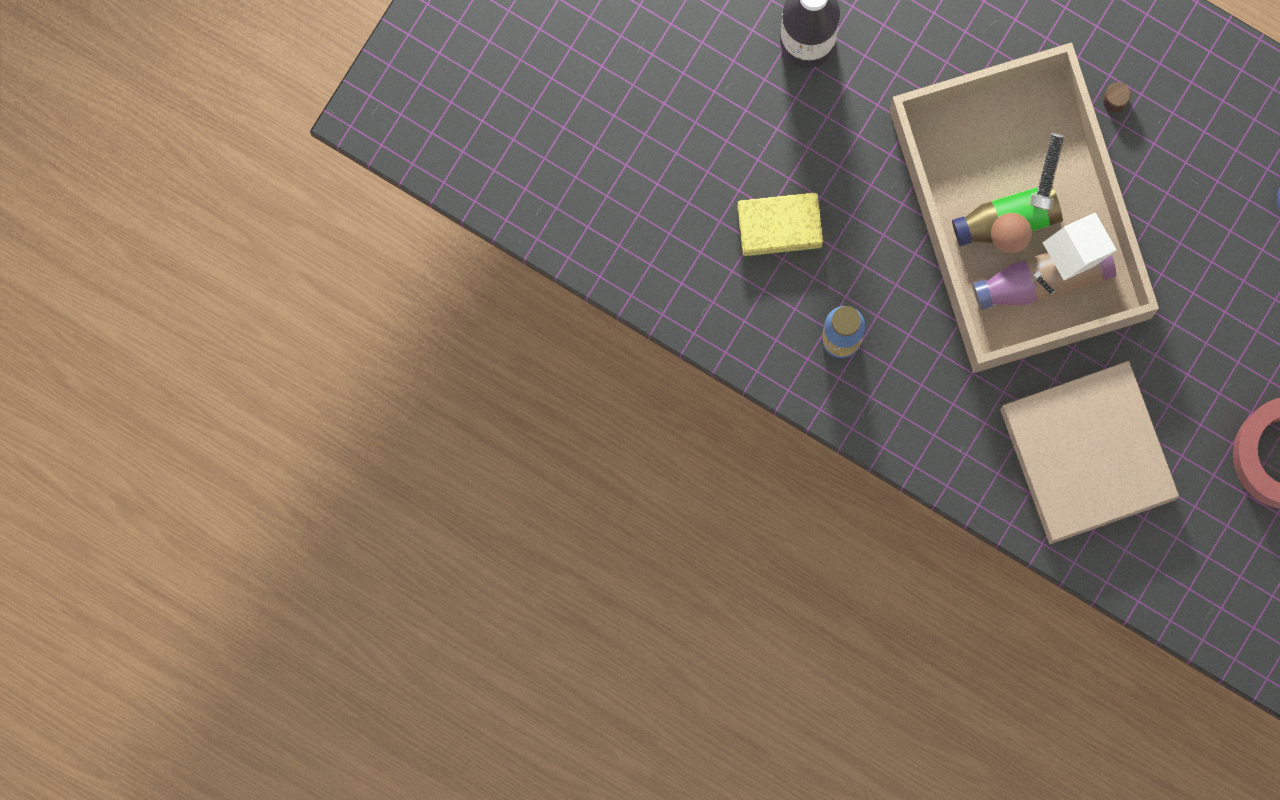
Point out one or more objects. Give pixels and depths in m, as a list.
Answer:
- box (1089, 452): 4.475 m
- bottle (843, 332): 4.400 m

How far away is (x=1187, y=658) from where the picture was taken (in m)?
4.487

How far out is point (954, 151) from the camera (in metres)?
4.557

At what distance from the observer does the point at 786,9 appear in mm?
4432

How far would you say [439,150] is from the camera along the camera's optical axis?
14.981ft

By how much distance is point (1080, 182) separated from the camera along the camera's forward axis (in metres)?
4.551

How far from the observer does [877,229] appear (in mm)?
4550

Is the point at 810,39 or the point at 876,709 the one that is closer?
the point at 810,39

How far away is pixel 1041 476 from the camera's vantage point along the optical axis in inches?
176.07

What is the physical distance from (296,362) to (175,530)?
0.827 feet

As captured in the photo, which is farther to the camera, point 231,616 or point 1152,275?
point 231,616

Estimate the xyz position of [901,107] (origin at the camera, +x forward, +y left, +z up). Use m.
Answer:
(4.491, -0.278, 0.311)

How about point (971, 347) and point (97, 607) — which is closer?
point (971, 347)

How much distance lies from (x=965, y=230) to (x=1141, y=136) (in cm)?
22.6

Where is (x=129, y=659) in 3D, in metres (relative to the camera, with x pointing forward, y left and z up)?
(5.116, 0.619, -0.314)

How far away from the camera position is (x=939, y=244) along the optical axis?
14.689 ft

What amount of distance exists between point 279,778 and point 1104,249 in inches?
50.60

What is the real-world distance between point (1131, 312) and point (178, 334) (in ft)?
4.245
